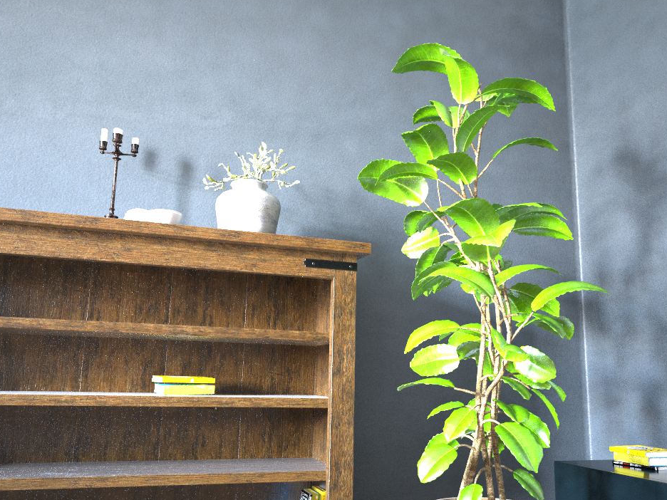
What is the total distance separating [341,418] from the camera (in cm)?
220

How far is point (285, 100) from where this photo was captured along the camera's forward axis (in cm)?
281

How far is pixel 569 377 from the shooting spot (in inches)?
120

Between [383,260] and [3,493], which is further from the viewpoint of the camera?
[383,260]

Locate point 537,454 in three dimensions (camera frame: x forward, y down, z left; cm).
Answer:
(172, 56, -56)

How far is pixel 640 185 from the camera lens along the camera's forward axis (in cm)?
285

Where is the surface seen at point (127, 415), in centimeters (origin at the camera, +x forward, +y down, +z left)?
(232, 61, 76)

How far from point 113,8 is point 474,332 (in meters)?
1.96

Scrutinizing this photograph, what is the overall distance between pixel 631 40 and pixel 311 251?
6.32 feet

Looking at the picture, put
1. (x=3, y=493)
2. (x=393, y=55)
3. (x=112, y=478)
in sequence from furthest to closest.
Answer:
(x=393, y=55) → (x=3, y=493) → (x=112, y=478)

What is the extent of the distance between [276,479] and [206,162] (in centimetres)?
130

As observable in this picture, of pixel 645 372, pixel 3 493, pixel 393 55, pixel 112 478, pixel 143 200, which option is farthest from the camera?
pixel 393 55

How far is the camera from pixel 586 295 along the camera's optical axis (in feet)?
10.2

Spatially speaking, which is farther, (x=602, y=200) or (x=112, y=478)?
(x=602, y=200)

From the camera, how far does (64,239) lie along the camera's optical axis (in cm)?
201

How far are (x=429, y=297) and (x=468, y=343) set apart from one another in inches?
31.2

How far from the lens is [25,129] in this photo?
2429 millimetres

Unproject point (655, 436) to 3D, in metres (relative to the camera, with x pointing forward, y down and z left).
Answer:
(2.65, 0.79, -1.35)

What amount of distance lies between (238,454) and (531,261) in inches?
65.2

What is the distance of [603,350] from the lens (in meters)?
2.98

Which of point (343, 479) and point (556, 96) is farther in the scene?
point (556, 96)

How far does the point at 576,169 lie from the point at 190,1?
6.75ft

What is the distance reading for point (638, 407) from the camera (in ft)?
9.02
